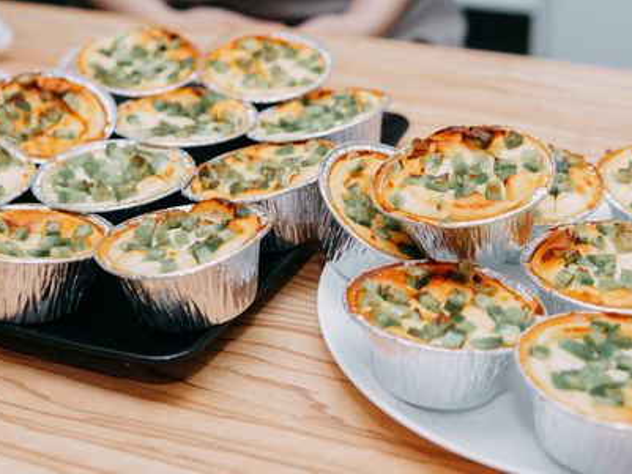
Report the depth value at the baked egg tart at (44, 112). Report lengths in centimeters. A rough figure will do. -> Estimated at 86 cm.
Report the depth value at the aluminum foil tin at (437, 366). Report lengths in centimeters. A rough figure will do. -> Estimated at 65 cm.
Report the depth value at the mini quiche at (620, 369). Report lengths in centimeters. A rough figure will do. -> Estimated at 64 cm.
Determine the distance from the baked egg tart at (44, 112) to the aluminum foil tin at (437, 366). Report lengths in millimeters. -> It comes to 329 mm.
